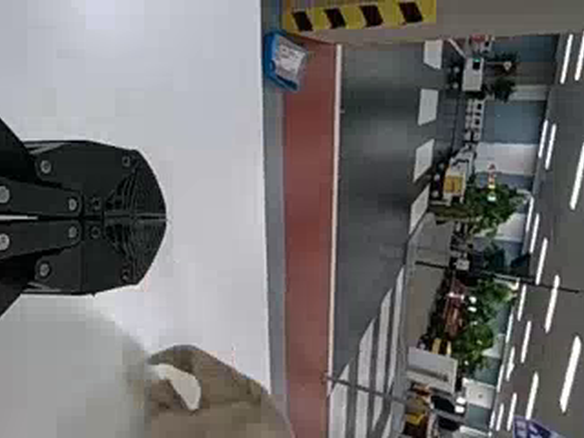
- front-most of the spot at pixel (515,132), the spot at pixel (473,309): spot at pixel (473,309)
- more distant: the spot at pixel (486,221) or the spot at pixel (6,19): spot at pixel (486,221)
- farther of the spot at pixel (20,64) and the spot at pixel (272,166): spot at pixel (272,166)
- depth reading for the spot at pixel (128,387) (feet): 1.3
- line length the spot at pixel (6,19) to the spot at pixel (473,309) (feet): 37.7
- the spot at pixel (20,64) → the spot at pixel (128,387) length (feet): 1.0
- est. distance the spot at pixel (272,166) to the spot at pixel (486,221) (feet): 25.5
